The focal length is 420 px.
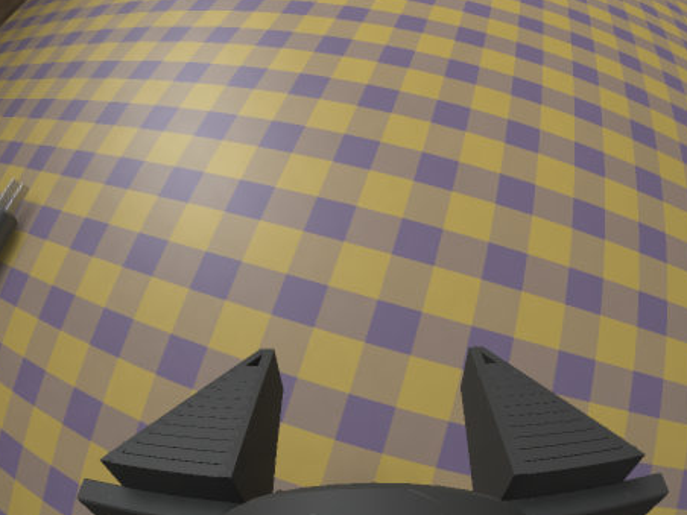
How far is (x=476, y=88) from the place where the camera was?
0.694 feet

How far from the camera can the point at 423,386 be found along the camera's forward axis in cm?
14.9

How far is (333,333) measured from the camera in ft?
0.521

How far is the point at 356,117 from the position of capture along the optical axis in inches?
8.03

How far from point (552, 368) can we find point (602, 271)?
53 mm

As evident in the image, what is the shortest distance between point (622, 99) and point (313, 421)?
25.3 centimetres

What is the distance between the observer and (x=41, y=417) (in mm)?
148

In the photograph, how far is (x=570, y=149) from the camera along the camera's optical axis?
19.3cm

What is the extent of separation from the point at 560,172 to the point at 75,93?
30.1cm

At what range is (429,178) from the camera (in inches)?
7.35

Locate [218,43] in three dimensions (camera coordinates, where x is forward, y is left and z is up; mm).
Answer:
(240, 81, 138)

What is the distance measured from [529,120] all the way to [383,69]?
0.276 ft

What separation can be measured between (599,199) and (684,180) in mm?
73

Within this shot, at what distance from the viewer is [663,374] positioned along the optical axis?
5.61 inches

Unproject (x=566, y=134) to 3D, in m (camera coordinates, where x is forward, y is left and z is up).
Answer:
(0.197, -0.117, 0.068)

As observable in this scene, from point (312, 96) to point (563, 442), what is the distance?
19.7 cm

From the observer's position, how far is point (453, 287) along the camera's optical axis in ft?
0.539

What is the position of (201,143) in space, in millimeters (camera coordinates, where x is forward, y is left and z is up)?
(203, 72, 59)
